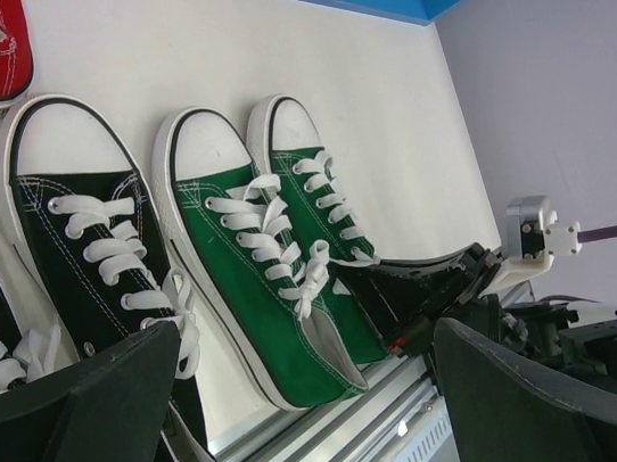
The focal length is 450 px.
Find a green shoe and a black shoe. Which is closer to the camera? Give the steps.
Green shoe: at (225, 227), depth ≈ 32.4 cm
Black shoe: at (80, 215), depth ≈ 24.2 cm
Comparison: 24.2 < 32.4
Answer: black shoe
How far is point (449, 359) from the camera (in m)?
0.134
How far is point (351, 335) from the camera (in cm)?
38.1
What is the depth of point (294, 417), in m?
0.393
